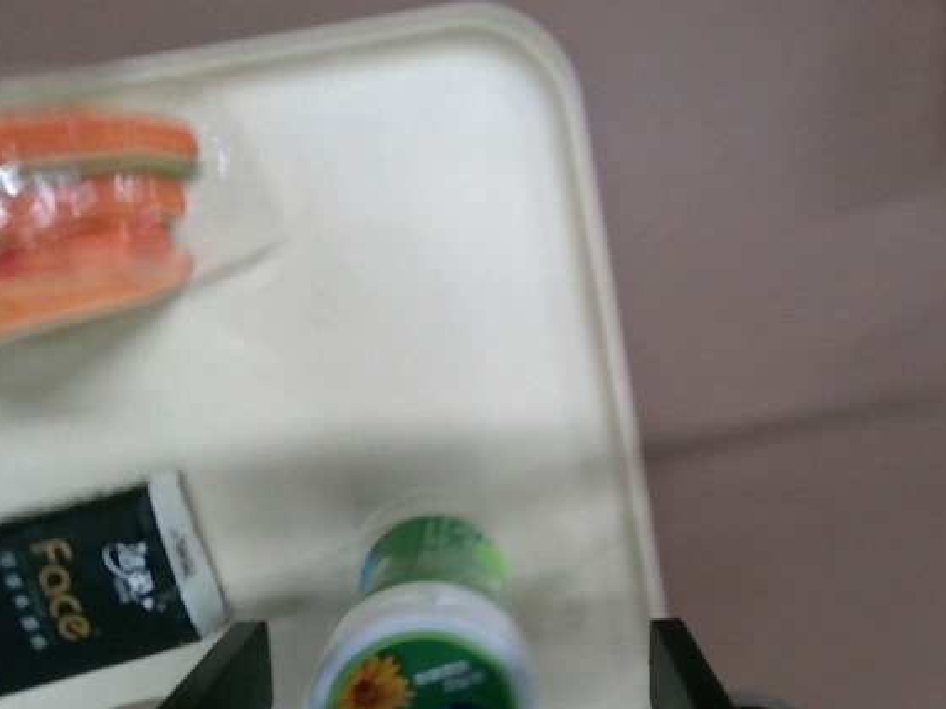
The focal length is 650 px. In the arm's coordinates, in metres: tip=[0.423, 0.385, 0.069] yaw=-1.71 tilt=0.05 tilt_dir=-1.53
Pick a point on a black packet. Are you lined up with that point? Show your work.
Black packet: pixel (78, 582)
Going straight down, the gripper lands at: (465, 626)
Error right in the picture ~ -0.120 m
Error up in the picture ~ -0.004 m
Picture right, in the arm's axes = (cos(yaw), sin(yaw)) = (cos(-1.71), sin(-1.71)) = (-0.139, -0.990)
Picture up, in the arm's axes = (-sin(yaw), cos(yaw)) = (0.990, -0.139)
Move = error right * picture right + error up * picture up = -0.120 * (-0.139, -0.990) + (-0.004) * (0.990, -0.139) = (0.013, 0.119) m
Target = tip + move = (0.423, 0.385) + (0.013, 0.119) = (0.436, 0.504) m
Length of the move = sqrt(0.013**2 + 0.119**2) = 0.120 m
Lined up (within 0.02 m)? 0.120 >= 0.02, so no
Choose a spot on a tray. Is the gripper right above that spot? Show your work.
Tray: pixel (447, 321)
Going straight down, the gripper lands at: (465, 626)
Error right in the picture ~ -0.005 m
Error up in the picture ~ 0.073 m
Picture right, in the arm's axes = (cos(yaw), sin(yaw)) = (cos(-1.71), sin(-1.71)) = (-0.139, -0.990)
Picture up, in the arm's axes = (-sin(yaw), cos(yaw)) = (0.990, -0.139)
Move = error right * picture right + error up * picture up = -0.005 * (-0.139, -0.990) + 0.073 * (0.990, -0.139) = (0.073, -0.005) m
Target = tip + move = (0.423, 0.385) + (0.073, -0.005) = (0.496, 0.380) m
Length of the move = sqrt(0.073**2 + (-0.005)**2) = 0.073 m
Lined up (within 0.02 m)? 0.073 >= 0.02, so no
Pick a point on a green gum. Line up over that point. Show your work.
Green gum: pixel (420, 693)
Going straight down, the gripper lands at: (465, 626)
Error right in the picture ~ -0.011 m
Error up in the picture ~ -0.016 m
Picture right, in the arm's axes = (cos(yaw), sin(yaw)) = (cos(-1.71), sin(-1.71)) = (-0.139, -0.990)
Picture up, in the arm's axes = (-sin(yaw), cos(yaw)) = (0.990, -0.139)
Move = error right * picture right + error up * picture up = -0.011 * (-0.139, -0.990) + (-0.016) * (0.990, -0.139) = (-0.014, 0.013) m
Target = tip + move = (0.423, 0.385) + (-0.014, 0.013) = (0.409, 0.398) m
Length of the move = sqrt((-0.014)**2 + 0.013**2) = 0.019 m
Already lined up (within 0.02 m)? 0.019 < 0.02, so yes
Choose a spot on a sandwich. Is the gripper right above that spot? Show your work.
Sandwich: pixel (78, 209)
Going straight down, the gripper lands at: (465, 626)
Error right in the picture ~ -0.098 m
Error up in the picture ~ 0.104 m
Picture right, in the arm's axes = (cos(yaw), sin(yaw)) = (cos(-1.71), sin(-1.71)) = (-0.139, -0.990)
Picture up, in the arm's axes = (-sin(yaw), cos(yaw)) = (0.990, -0.139)
Move = error right * picture right + error up * picture up = -0.098 * (-0.139, -0.990) + 0.104 * (0.990, -0.139) = (0.117, 0.083) m
Target = tip + move = (0.423, 0.385) + (0.117, 0.083) = (0.540, 0.468) m
Length of the move = sqrt(0.117**2 + 0.083**2) = 0.143 m
Lined up (within 0.02 m)? 0.143 >= 0.02, so no
